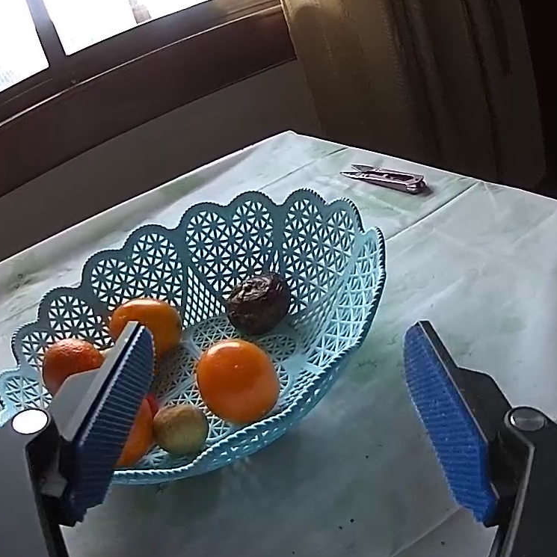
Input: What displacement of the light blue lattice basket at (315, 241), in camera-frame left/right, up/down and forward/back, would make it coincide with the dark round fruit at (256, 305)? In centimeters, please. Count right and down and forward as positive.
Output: [-3.4, +3.5, -2.1]
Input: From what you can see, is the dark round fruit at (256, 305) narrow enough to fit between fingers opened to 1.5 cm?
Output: no
